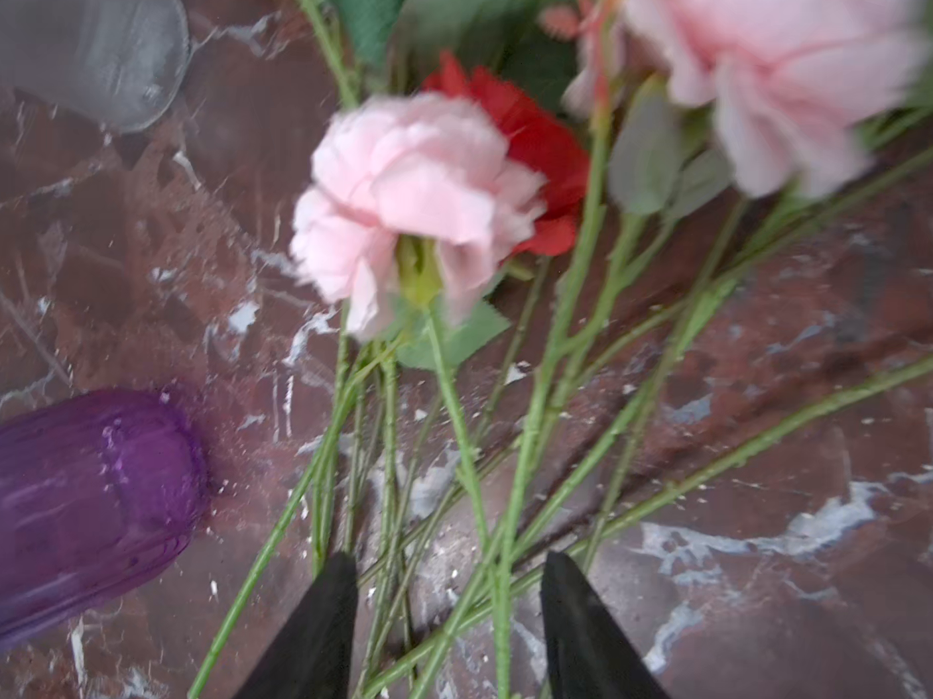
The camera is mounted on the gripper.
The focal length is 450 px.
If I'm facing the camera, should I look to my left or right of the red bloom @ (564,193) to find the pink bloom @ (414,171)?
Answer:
right
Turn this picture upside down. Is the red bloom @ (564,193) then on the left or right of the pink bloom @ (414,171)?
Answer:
left
